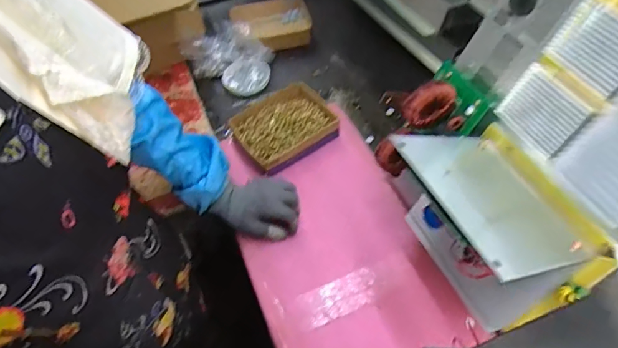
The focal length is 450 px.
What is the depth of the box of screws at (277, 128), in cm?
85.7
